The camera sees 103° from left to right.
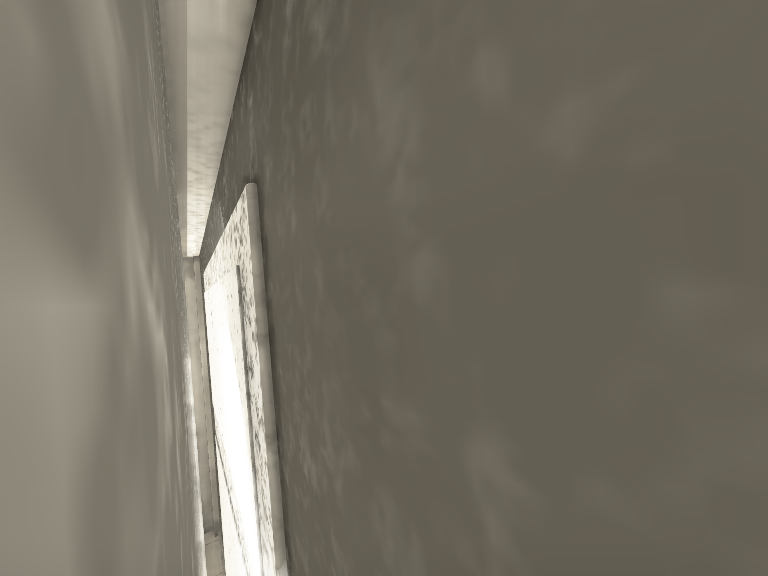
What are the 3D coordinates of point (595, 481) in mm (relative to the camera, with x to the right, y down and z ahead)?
(85, 77, 122)

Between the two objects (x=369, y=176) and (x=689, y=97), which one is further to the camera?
(x=369, y=176)

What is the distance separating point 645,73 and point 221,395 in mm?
1567

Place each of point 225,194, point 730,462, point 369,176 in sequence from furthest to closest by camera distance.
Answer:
point 225,194
point 369,176
point 730,462

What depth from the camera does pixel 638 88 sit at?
0.337ft

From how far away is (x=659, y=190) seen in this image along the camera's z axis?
0.328ft

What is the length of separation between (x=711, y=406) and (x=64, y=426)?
0.145 meters

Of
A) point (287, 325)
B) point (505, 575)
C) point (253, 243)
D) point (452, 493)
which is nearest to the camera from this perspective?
point (505, 575)

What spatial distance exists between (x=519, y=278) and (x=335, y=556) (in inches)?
16.65

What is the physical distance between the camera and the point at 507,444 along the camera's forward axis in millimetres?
155

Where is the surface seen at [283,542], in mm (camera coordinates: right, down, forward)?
(-199, 503, 602)

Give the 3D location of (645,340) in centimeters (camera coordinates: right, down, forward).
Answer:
(9.1, 1.8, 10.6)

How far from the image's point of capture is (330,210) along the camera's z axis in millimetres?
320

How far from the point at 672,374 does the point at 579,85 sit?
4.32 inches

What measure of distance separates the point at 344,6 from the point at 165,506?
35.7cm

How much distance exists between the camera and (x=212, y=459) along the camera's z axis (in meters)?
3.059

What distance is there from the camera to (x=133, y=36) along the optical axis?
87 millimetres

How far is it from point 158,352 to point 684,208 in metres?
0.166

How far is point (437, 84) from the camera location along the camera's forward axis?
180 mm

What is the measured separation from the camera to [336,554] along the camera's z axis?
37.0cm

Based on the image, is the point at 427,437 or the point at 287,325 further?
the point at 287,325

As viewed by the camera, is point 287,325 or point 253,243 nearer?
point 287,325

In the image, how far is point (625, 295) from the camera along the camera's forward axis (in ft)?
0.359
